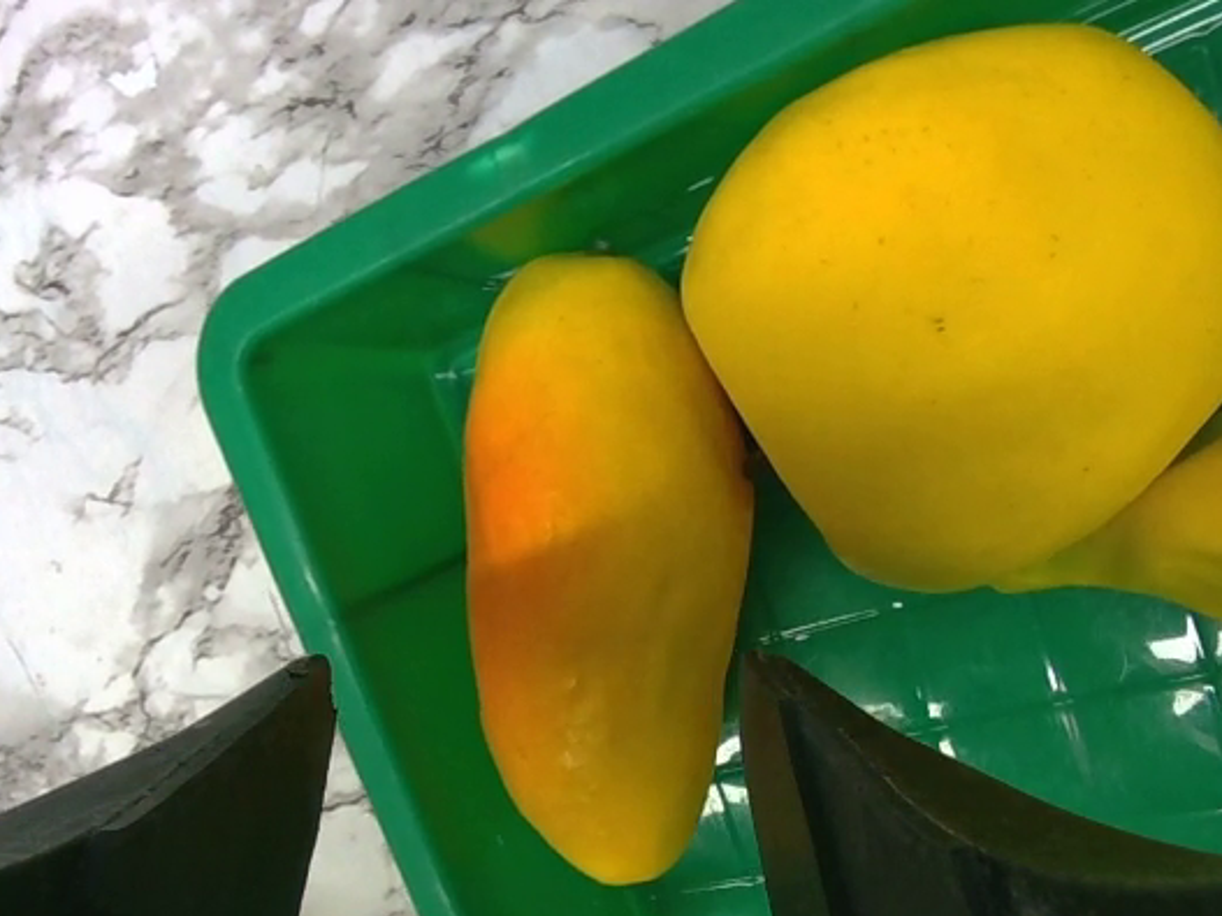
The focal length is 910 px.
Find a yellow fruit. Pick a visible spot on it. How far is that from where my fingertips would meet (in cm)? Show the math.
Where the fingertips would meet: pixel (539, 682), depth ≈ 14.9 cm
Yellow fruit: pixel (977, 279), depth ≈ 10.5 cm
Ahead = object depth − fingertip depth = 10.5 − 14.9 = -4.4 cm
Right of the fingertips ≈ 5.3 cm
Down from the fingertips ≈ -5.3 cm
Total distance = √(ahead² + right² + down²) = √((-4.4)² + 5.3² + (-5.3)²) = 8.7 cm
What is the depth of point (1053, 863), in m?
0.06
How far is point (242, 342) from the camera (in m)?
0.16
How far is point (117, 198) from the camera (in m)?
0.24
